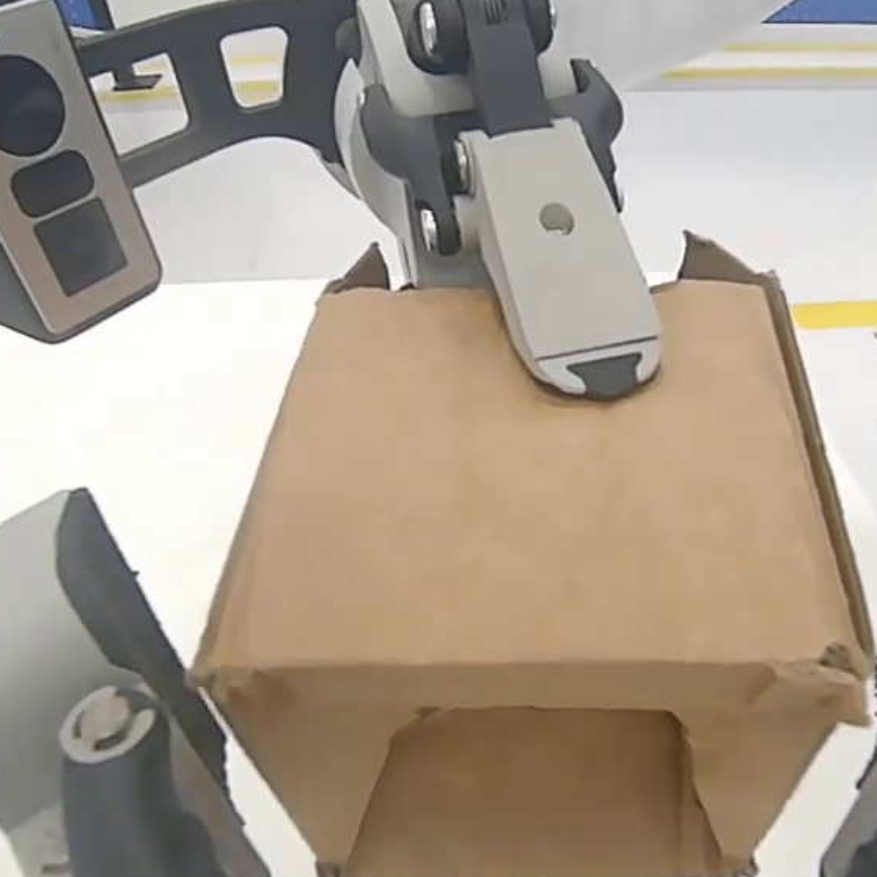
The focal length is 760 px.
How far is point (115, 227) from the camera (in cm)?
16.4
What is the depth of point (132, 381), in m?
0.454
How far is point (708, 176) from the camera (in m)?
2.149
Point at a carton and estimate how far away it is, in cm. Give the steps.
Location: (517, 634)
Opposite edges: (224, 570), (851, 554)
Size in the image = √((851 - 224)² + (570 - 554)²) = 627 px
Real size ≈ 8.3 cm
Distance from the camera = focal length · real size / size in the image = 760 · 8.3 / 627 = 10.1 cm
